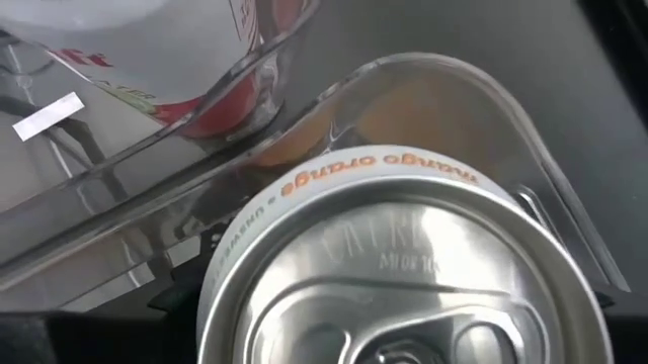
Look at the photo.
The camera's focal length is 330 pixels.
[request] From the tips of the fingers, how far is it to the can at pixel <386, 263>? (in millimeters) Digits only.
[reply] 54
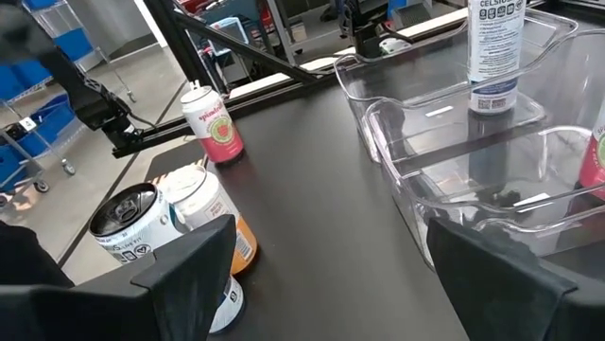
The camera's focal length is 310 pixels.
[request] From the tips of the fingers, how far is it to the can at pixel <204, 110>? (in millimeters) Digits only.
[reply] 443
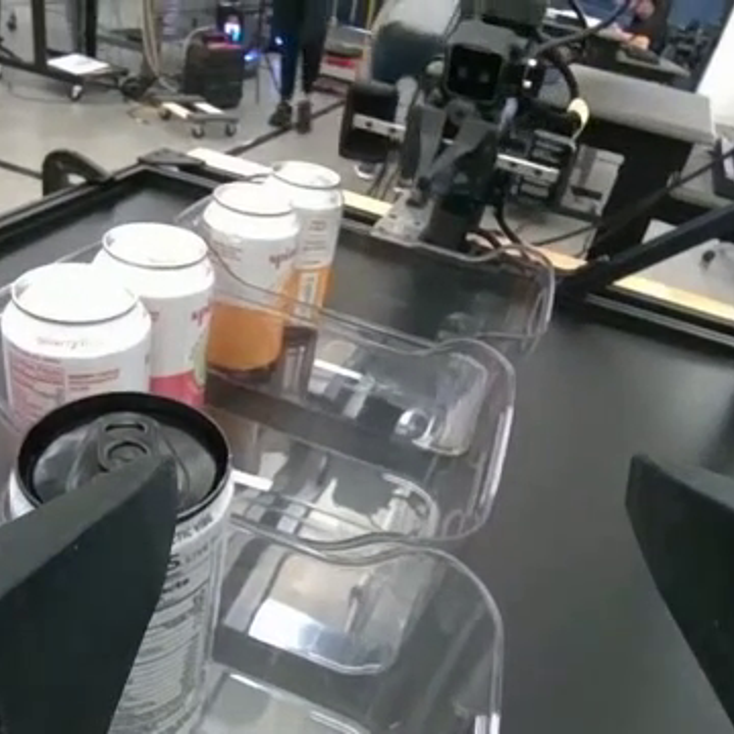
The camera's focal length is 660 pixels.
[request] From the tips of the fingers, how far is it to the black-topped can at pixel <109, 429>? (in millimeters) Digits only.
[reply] 102
